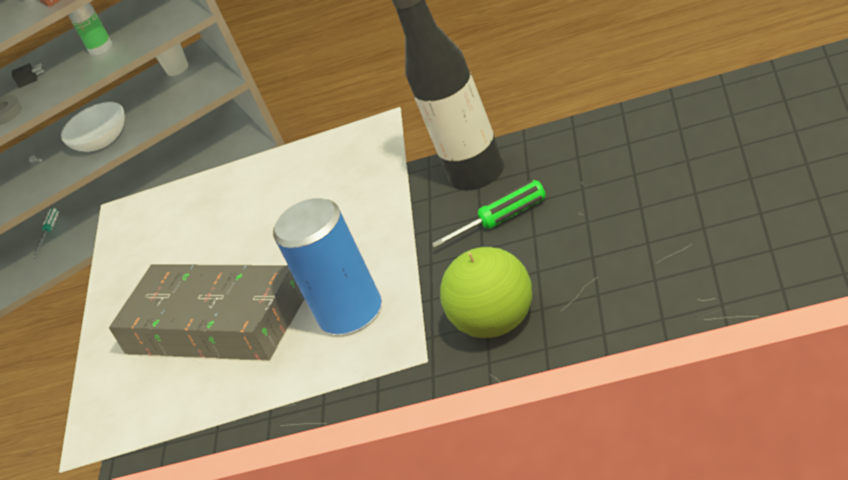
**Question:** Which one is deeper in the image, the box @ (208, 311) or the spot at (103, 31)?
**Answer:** spot at (103, 31)

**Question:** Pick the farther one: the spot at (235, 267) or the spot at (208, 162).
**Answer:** spot at (208, 162)

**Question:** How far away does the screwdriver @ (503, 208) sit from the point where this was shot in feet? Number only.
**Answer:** 4.9

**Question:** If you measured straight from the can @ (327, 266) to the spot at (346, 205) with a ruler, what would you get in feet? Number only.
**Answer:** 0.7

